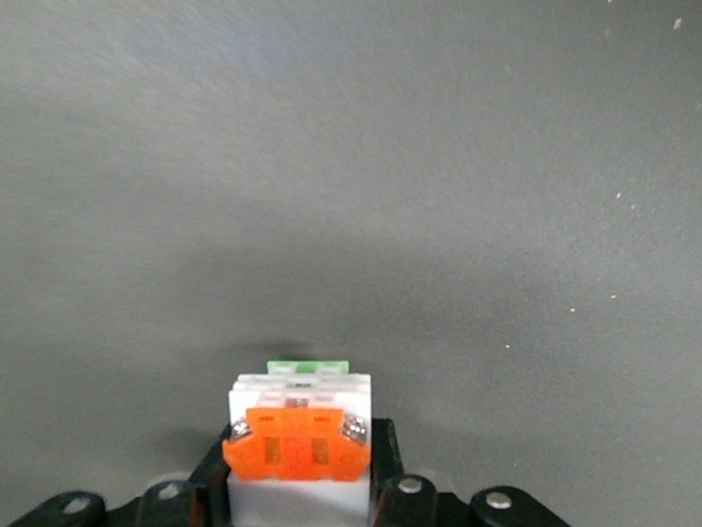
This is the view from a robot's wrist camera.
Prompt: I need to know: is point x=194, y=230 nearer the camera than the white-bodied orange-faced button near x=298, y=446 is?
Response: No

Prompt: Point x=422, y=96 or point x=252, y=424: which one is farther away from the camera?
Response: Probably point x=422, y=96.

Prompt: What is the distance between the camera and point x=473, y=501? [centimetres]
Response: About 10.9cm from the camera.

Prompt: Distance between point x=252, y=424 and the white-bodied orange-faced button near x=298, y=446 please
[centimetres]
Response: About 1.3cm.

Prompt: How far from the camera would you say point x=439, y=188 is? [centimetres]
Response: It's roughly 15.8cm from the lens.

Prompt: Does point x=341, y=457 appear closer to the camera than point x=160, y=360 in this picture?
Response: Yes

